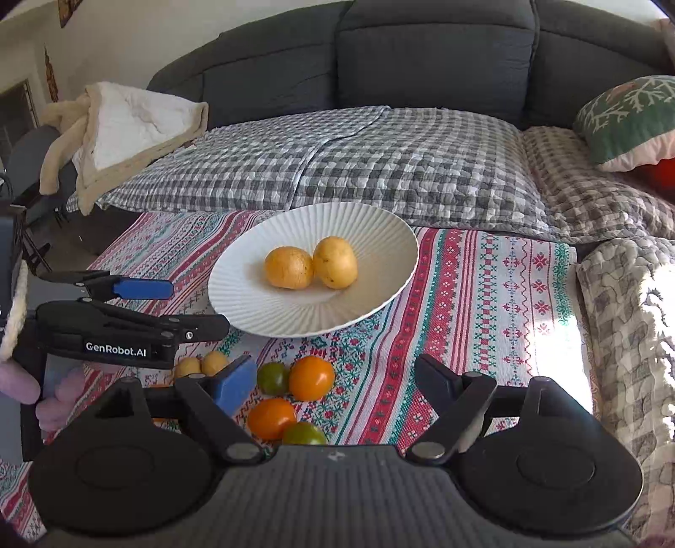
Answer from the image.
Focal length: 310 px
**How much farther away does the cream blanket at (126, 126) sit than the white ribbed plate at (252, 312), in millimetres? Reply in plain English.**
In this image, the cream blanket at (126, 126) is behind the white ribbed plate at (252, 312) by roughly 716 mm.

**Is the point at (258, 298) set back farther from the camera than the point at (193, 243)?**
No.

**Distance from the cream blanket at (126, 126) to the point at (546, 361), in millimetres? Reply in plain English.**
The real-world distance between the point at (546, 361) and the cream blanket at (126, 126) is approximately 1513 mm.

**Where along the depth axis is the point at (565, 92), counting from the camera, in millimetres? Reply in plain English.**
The camera's distance to the point at (565, 92) comes out to 491 mm.

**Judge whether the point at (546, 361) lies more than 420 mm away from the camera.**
No.

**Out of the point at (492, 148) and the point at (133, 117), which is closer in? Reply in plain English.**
Of the point at (133, 117) and the point at (492, 148), the one nearer the lens is the point at (492, 148).

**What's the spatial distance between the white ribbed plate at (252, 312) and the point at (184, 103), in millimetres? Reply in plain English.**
The point at (184, 103) lies at a distance from the white ribbed plate at (252, 312) of about 1206 mm.

